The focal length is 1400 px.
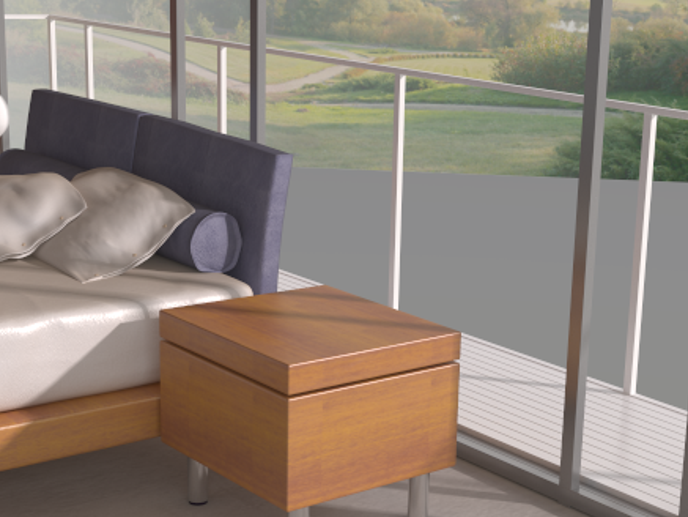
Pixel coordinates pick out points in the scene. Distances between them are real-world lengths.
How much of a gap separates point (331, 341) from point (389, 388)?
7.7 inches

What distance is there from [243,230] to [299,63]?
20260 mm

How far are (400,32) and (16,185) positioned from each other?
65.6ft

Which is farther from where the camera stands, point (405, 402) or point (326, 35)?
point (326, 35)

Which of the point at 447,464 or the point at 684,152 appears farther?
the point at 684,152

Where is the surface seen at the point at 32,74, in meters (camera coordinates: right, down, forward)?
(-5.26, -3.11, 24.69)

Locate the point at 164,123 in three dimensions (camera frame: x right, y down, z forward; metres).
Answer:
(-0.59, -0.45, 4.79)

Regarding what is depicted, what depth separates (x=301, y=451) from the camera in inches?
138

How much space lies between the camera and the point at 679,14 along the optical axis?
938 inches

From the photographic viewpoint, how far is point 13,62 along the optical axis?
24.6 m

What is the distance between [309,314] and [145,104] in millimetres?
21231

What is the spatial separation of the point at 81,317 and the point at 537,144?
69.1ft

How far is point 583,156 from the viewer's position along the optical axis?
3.81m

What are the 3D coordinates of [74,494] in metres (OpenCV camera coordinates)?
(-0.77, 0.68, 4.09)

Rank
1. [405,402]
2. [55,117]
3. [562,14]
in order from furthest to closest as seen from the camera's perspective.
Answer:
1. [562,14]
2. [55,117]
3. [405,402]

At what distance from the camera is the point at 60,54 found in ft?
80.7

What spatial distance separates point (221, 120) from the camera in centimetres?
676

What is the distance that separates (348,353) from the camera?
3541 millimetres

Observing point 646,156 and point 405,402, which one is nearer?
point 405,402

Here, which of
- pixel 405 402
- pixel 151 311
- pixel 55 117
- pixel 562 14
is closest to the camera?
pixel 405 402

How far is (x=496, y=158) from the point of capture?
24.5 m

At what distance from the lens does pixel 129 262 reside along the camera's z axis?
14.0 ft

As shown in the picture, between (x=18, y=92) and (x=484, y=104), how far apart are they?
314 inches
